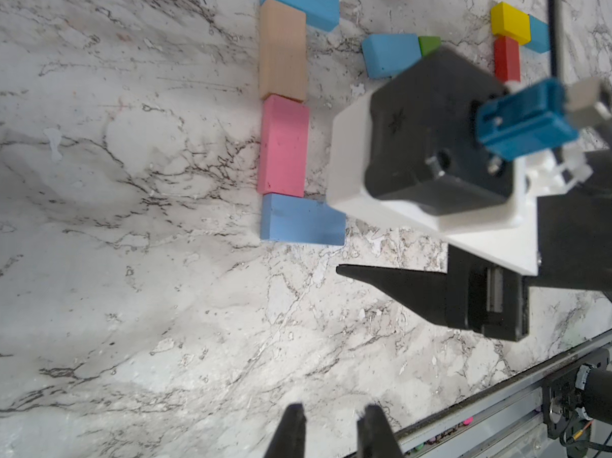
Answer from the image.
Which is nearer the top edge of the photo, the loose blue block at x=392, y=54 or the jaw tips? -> the loose blue block at x=392, y=54
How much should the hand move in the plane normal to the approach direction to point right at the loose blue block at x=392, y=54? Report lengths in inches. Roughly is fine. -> right 2 inches and up 3 inches
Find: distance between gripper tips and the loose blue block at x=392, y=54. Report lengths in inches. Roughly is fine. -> 10 inches
